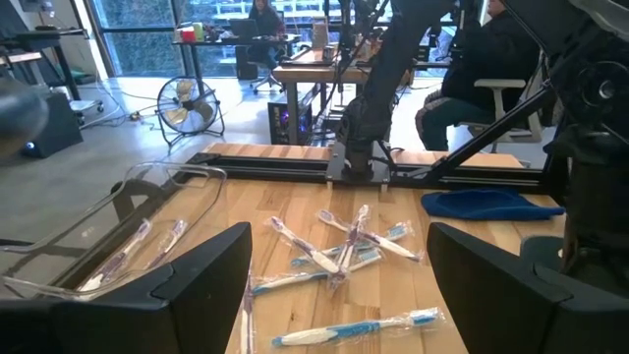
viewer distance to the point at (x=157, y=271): 6.7 cm
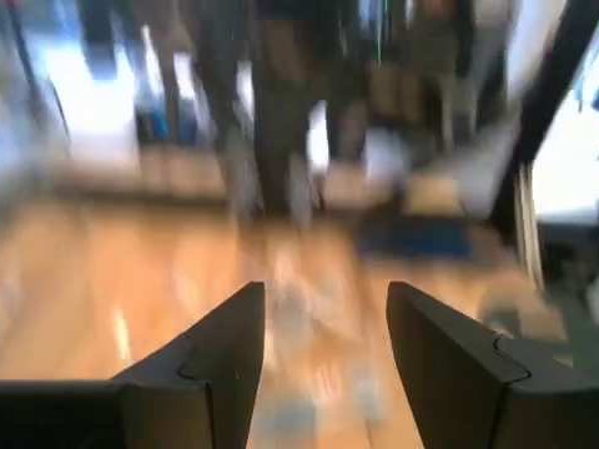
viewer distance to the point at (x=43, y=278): 45.9 cm
